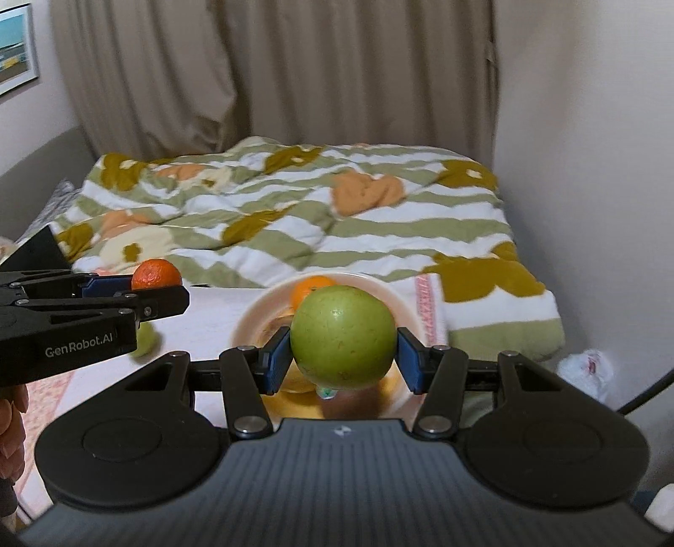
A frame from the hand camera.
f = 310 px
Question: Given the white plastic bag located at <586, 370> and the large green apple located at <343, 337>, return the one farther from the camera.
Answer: the white plastic bag

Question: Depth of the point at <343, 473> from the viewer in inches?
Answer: 1.7 inches

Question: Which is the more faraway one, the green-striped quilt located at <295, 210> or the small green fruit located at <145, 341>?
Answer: the green-striped quilt

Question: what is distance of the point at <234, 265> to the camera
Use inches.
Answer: 26.4 inches

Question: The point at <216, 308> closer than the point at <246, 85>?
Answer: yes

